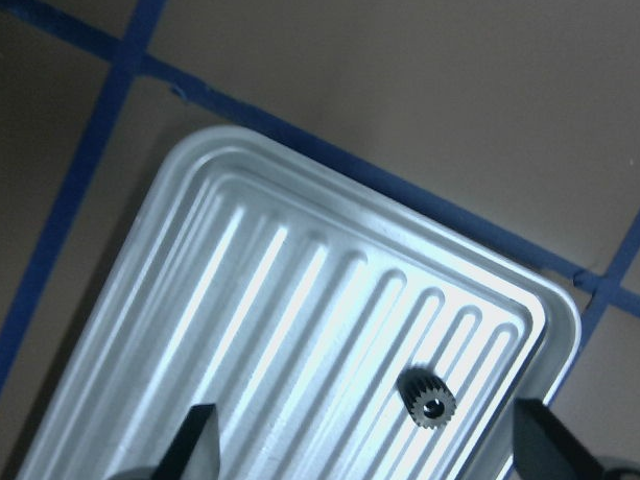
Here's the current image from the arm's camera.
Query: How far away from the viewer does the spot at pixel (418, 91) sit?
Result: About 0.204 m from the camera.
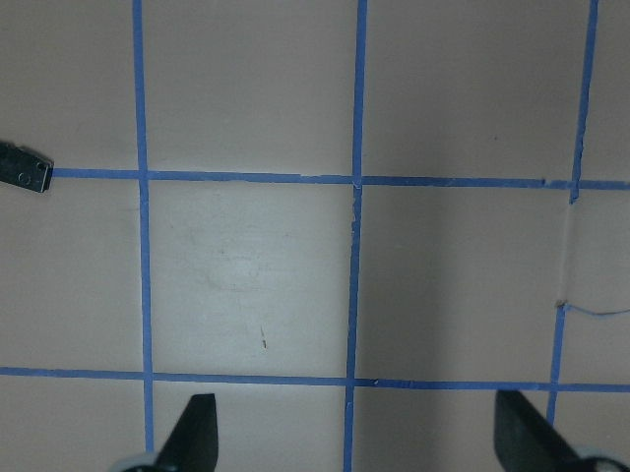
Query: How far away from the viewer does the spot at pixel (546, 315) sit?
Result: About 0.532 m from the camera.
